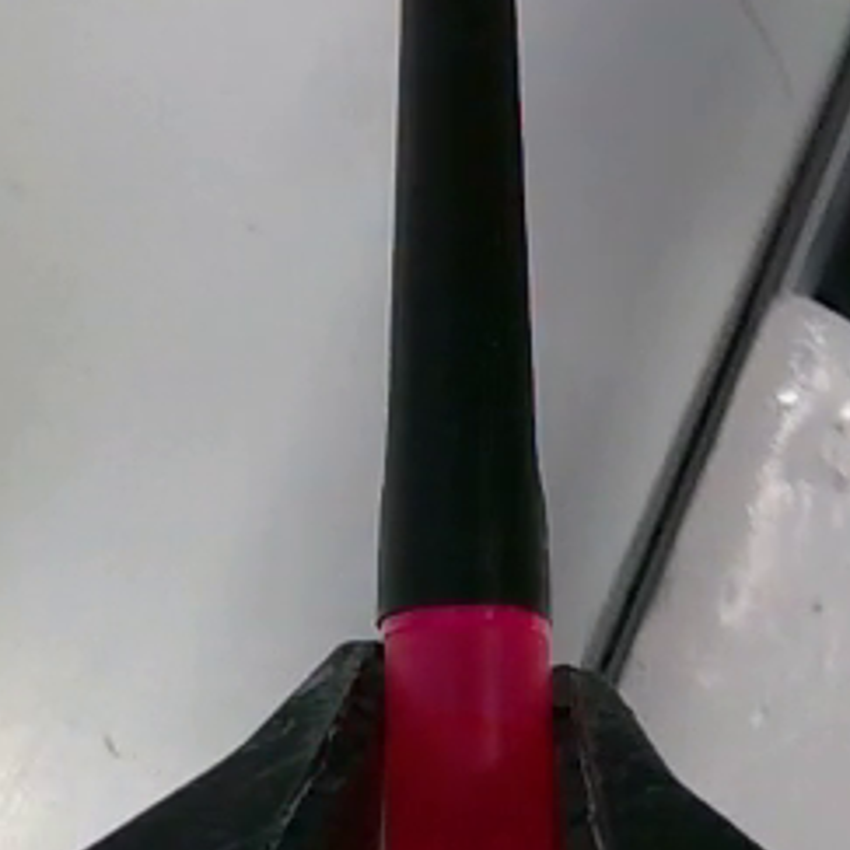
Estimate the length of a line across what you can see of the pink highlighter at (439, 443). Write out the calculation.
Physical size ≈ 1.5 cm
Opposite edges: (389, 445), (532, 442)
Size in the image = √((532 − 389)² + (445 − 442)²) = 143 px
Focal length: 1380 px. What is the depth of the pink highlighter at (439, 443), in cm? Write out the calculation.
Depth = focal length × physical size / size in the image = 1380 × 1.5 / 143 = 14.5 cm
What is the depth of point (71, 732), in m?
0.356
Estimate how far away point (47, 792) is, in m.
0.353
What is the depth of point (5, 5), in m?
0.369
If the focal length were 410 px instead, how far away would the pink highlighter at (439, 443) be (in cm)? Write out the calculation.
Depth = focal length × physical size / size in the image = 410 × 1.5 / 143 = 4.3 cm
